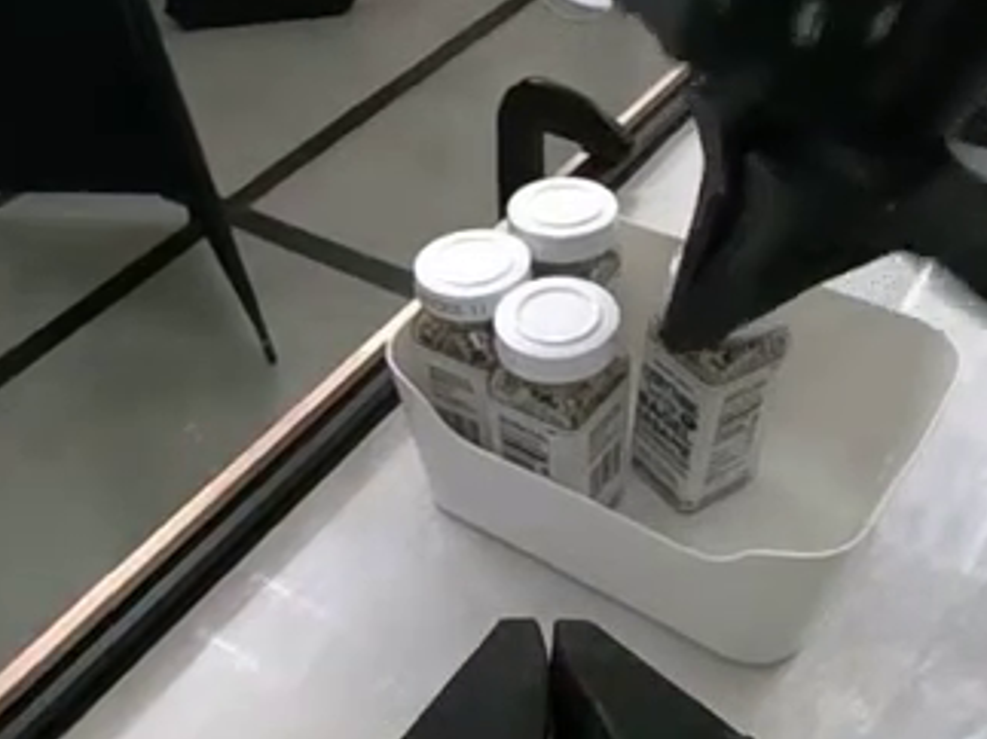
Lengthwise, the white-topped spice jar seen at (560, 386) comes in at around 8 cm.
